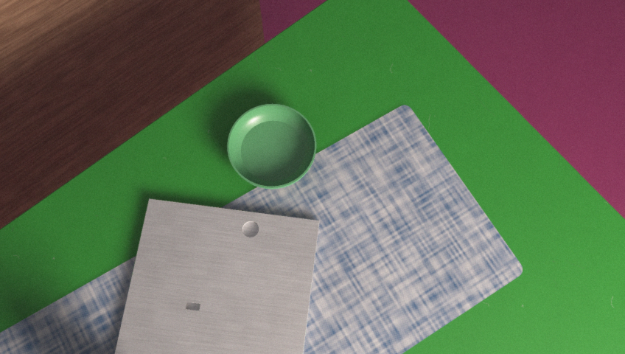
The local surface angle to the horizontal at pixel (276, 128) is 0 degrees.
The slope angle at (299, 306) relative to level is 0 degrees.
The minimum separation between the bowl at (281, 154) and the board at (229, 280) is 3 centimetres.
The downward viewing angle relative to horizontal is 74 degrees.
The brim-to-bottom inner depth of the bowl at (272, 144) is 2 centimetres.
